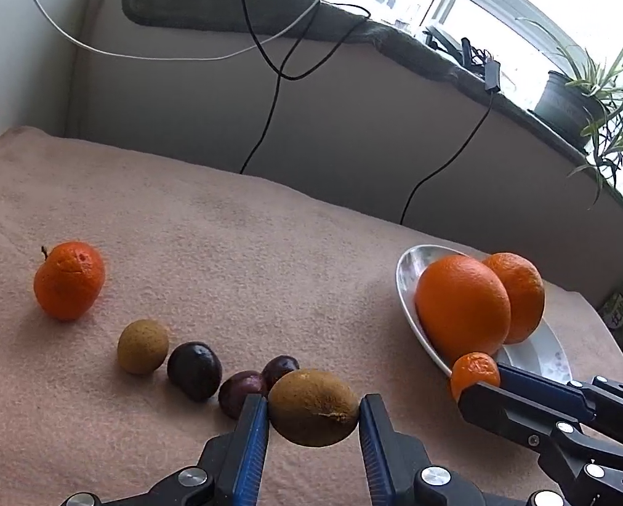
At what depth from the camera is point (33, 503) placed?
0.300 feet

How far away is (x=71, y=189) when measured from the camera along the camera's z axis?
0.821ft

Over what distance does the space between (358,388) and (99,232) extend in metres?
0.196

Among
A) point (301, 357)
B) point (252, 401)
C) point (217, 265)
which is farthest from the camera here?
point (217, 265)

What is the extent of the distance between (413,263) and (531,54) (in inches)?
53.65

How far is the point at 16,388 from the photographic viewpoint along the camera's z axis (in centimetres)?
12.6

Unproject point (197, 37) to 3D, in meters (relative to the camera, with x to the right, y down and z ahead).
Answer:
(-0.135, -0.265, 0.391)

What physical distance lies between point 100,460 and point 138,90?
0.440 metres

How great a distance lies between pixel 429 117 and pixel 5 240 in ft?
1.599

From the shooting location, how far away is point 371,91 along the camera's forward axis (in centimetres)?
44.9

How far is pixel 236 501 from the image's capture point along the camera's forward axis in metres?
0.067

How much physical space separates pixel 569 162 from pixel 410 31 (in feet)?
2.752

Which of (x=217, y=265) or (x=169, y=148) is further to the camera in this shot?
(x=169, y=148)

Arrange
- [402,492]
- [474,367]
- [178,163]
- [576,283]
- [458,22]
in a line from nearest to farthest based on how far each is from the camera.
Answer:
[402,492] → [474,367] → [178,163] → [576,283] → [458,22]

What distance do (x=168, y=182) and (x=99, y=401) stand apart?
0.671 feet

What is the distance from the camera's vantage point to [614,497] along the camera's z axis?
0.067m

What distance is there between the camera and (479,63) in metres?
0.539

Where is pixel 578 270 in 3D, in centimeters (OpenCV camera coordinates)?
(59.2, 1.7, 68.9)

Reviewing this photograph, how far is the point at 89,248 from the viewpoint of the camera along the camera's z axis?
0.171 m

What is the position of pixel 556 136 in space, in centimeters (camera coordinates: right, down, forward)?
(39.5, -20.6, 50.7)

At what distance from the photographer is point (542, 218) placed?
0.594 m

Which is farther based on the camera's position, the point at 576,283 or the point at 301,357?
the point at 576,283

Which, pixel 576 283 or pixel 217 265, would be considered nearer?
pixel 217 265
